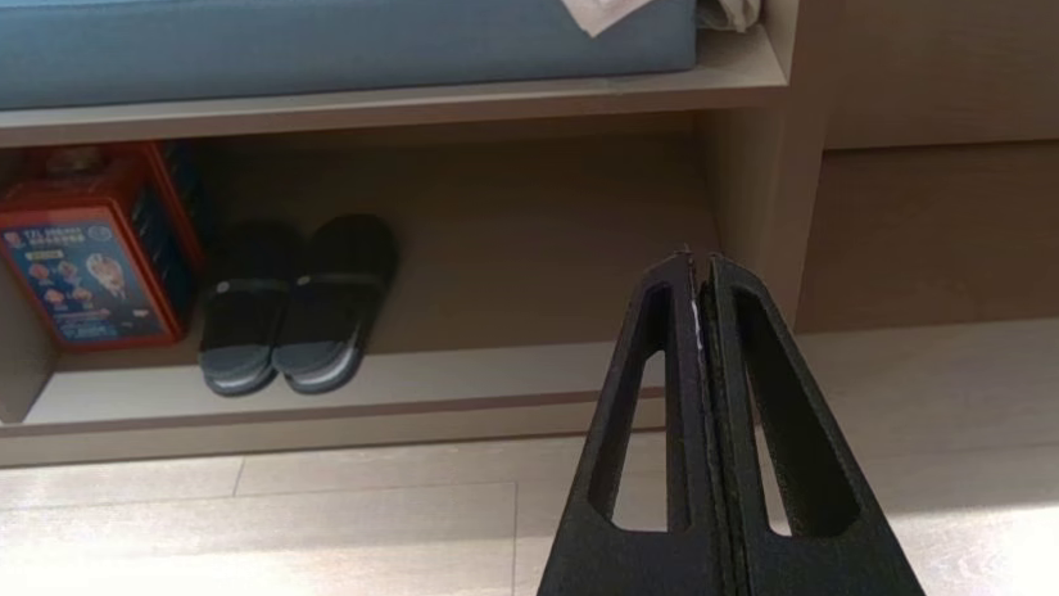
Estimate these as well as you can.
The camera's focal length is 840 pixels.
Where should a robot be, right or left of the slipper, to push it away from the side edge of the picture it's nearest?
left

With x increasing rightward, is the step dx from the slipper to the image centre positive?
yes

